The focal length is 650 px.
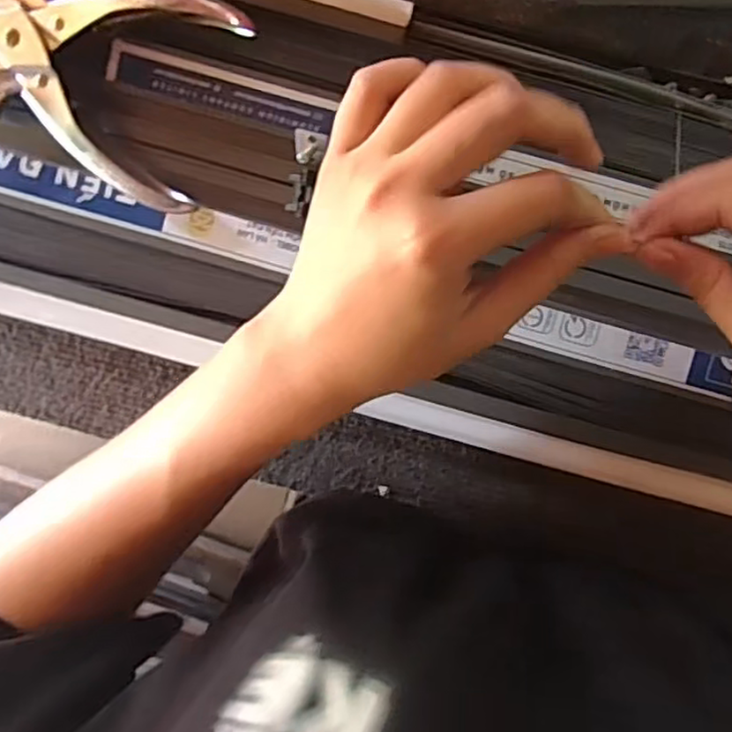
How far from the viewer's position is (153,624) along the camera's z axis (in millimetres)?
354

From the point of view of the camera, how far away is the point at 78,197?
1.147 feet

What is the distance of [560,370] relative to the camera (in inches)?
12.36

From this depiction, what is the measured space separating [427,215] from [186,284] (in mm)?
194

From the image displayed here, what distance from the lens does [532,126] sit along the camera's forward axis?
18.7cm

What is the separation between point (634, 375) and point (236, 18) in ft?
0.828

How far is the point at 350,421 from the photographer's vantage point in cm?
36.7

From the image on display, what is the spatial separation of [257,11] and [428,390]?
0.635 ft

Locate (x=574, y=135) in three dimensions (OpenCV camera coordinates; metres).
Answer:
(0.068, -0.075, 0.195)

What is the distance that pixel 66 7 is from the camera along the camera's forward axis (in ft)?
1.015

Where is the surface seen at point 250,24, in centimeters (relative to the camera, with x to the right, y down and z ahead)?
(-5.2, -15.8, 29.6)

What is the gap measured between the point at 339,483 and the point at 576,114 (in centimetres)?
24.3

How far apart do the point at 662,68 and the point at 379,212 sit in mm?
195

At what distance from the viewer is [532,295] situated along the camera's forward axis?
21.6 centimetres

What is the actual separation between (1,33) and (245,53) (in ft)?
0.362

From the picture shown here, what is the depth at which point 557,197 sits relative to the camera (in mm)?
190

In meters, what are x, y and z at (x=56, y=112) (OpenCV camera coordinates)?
(-0.139, -0.120, 0.321)

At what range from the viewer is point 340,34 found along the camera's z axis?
0.963ft
